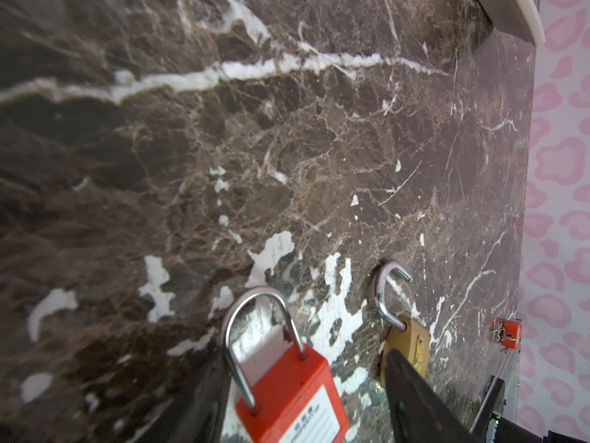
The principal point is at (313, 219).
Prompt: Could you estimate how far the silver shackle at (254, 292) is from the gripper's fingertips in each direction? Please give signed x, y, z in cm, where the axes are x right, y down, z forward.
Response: (-2.1, -2.3, 1.0)

